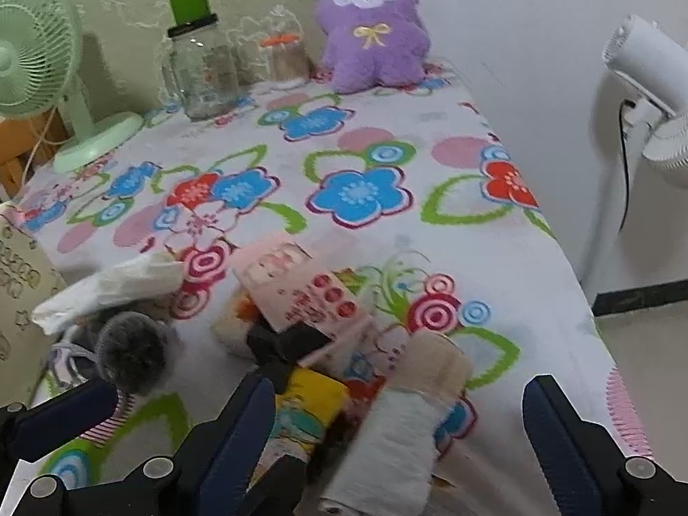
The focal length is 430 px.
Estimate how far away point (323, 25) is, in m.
0.500
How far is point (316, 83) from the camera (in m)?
0.563
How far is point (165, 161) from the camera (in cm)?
42.9
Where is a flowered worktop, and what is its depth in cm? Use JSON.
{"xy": [360, 142], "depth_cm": 38.8}
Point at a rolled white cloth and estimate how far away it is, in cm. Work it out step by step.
Location: (392, 448)
Edge pixels: (366, 413), (438, 454)
Apparent size = sqrt((438 - 366)^2 + (454 - 413)^2) = 83 px
Physical size: about 3.2 cm
Distance from the camera = focal length * physical size / apparent size = 430 * 3.2 / 83 = 16.6 cm
